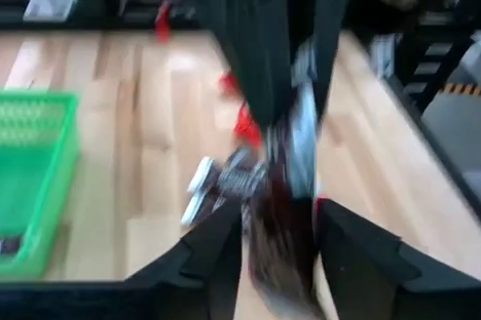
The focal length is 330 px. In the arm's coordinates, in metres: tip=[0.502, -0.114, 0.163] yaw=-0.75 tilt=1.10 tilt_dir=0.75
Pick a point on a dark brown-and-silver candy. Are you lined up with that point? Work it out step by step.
Dark brown-and-silver candy: pixel (281, 236)
Going straight down, the gripper lands at: (281, 212)
Gap right in the image ≈ -0.001 m
Gap up in the image ≈ -0.006 m
Image right, in the arm's axes = (cos(yaw), sin(yaw)) = (cos(-0.75), sin(-0.75)) = (0.732, -0.682)
Image up, in the arm's axes = (-sin(yaw), cos(yaw)) = (0.682, 0.732)
Move = gap right × image right + gap up × image up = -0.001 × (0.732, -0.682) + (-0.006) × (0.682, 0.732) = (-0.005, -0.004) m
New position = tip + move = (0.502, -0.114) + (-0.005, -0.004) = (0.497, -0.118) m
Distance to move = √((-0.005)² + (-0.004)²) = 0.006 m
Lined up (within 0.02 m)? 0.006 < 0.02, so yes
